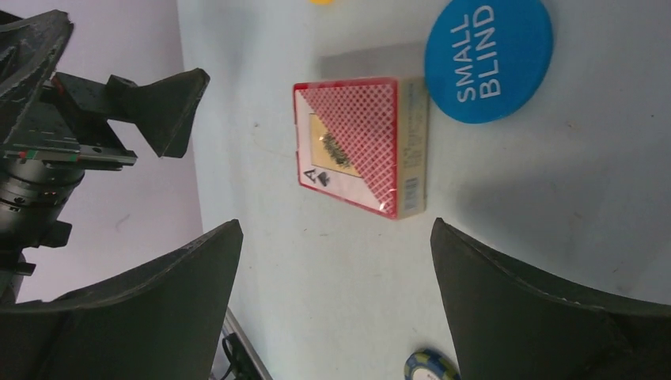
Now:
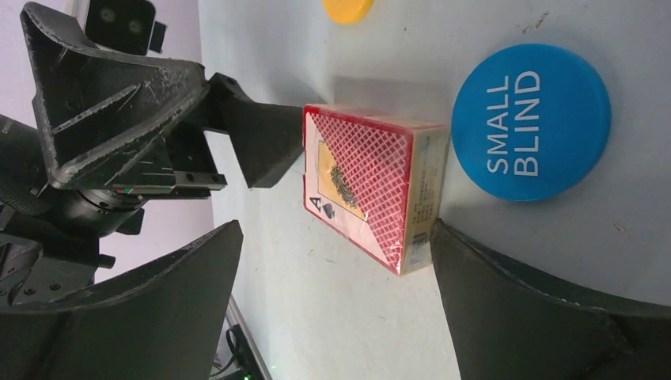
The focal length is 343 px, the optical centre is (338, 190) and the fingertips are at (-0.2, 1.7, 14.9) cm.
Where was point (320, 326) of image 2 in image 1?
[319, 305]
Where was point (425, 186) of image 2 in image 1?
[412, 132]
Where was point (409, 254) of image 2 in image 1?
[403, 199]
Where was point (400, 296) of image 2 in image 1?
[394, 247]
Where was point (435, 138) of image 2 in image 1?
[417, 86]
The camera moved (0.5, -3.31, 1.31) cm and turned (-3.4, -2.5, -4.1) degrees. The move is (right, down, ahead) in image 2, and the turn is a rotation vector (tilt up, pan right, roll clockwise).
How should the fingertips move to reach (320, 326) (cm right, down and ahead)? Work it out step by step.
Match in image 1: (319, 305)
Lens distortion: small
With the camera's turn undone = (319, 305) rotated by (3.4, 2.5, 4.1) degrees = (327, 282)
Shift in y = 282 − 326 = -44 px
Pixels from centre = 282 − 190 = 92 px
Depth = (focal length × move down − pixels from centre × move ahead) / shift = (343 × (-3.31) − 92 × 1.31) / (-44) = (-1135.33 − 120.52) / (-44) = -1255.85 / (-44) = 28.5 cm
Right of the camera ≈ -1.5 cm
Down from the camera ≈ 11.5 cm
From the fingertips = (right, down, depth) − fingertips = (-1.5, 11.5, 28.5) − (-0.2, 1.7, 14.9) = (-1.3, 9.8, 13.6) cm
Would closing now pinch that exact spot? no
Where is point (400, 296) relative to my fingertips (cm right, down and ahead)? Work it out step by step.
Match in image 1: (394, 247)
Lens distortion: small
With the camera's turn undone = (394, 247) rotated by (3.4, 2.5, 4.1) degrees = (405, 231)
Shift in y = 231 − 296 = -65 px
Pixels from centre = 231 − 190 = 41 px
Depth = (focal length × move down − pixels from centre × move ahead) / shift = (343 × (-3.31) − 41 × 1.31) / (-65) = (-1135.33 − 53.71) / (-65) = -1189.04 / (-65) = 18.3 cm
Right of the camera = (x − centre x) × depth / focal length = (400 − 338) × 18.3 / 343 = 3.3 cm
Down from the camera = (y − centre y) × depth / focal length = (296 − 190) × 18.3 / 343 = 5.7 cm
From the fingertips = (right, down, depth) − fingertips = (3.3, 5.7, 18.3) − (-0.2, 1.7, 14.9) = (3.5, 4.0, 3.4) cm
Would closing now pinch that exact spot? no
